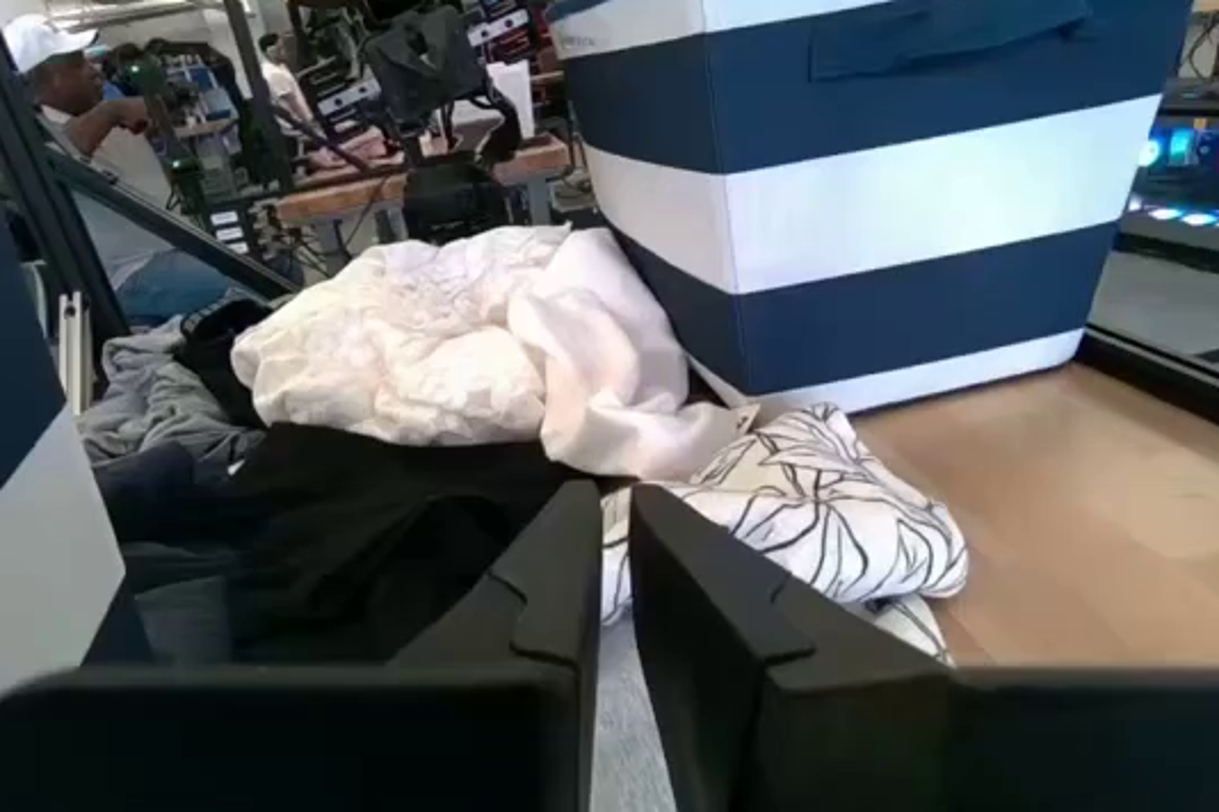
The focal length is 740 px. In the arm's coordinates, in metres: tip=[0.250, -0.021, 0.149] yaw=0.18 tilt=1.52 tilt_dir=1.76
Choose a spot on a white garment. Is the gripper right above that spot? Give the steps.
White garment: at (432, 334)
Where the gripper would land: below the picture
Error right in the picture ≈ -0.111 m
Error up in the picture ≈ 0.414 m
Picture right, in the arm's axes = (cos(yaw), sin(yaw)) = (cos(0.18), sin(0.18)) = (0.984, 0.179)
Picture up, in the arm's axes = (-sin(yaw), cos(yaw)) = (-0.179, 0.984)
Move = error right × picture right + error up × picture up = -0.111 × (0.984, 0.179) + 0.414 × (-0.179, 0.984) = (-0.183, 0.388) m
Goal = tip + move = (0.250, -0.021) + (-0.183, 0.388) = (0.067, 0.367) m
Distance to move = √((-0.183)² + 0.388²) = 0.429 m
Lined up (within 0.02 m)? 0.429 ≥ 0.02, so no
